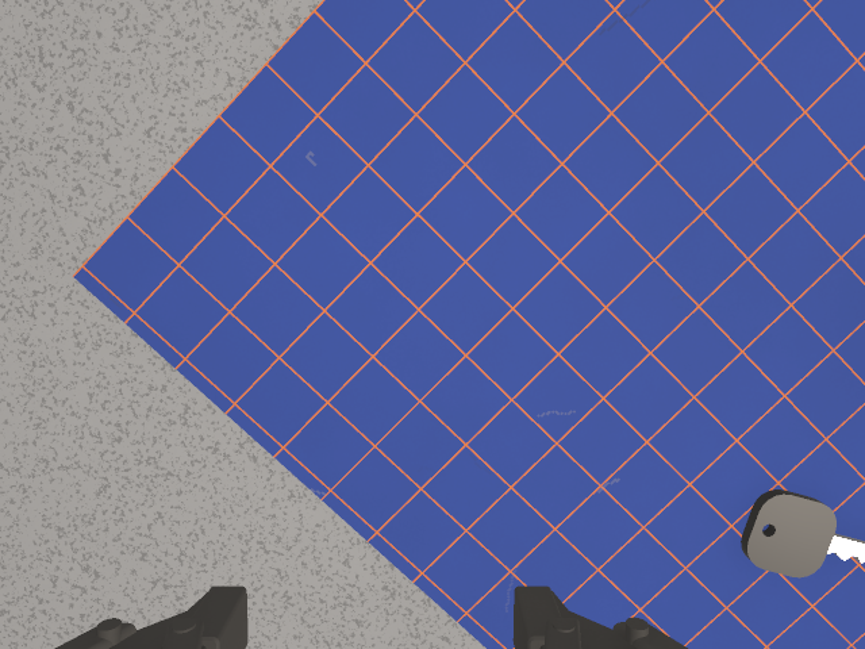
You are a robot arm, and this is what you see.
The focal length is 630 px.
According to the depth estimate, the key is 19.1 centimeters from the camera.
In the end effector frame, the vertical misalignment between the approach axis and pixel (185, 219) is 9.4 centimeters up.
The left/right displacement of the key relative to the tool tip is 12.1 centimeters right.
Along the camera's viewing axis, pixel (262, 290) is 18.1 centimeters out.
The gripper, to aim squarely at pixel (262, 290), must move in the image up.
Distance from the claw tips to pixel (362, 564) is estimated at 4.7 centimeters.
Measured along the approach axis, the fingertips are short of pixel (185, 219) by 4.0 centimeters.
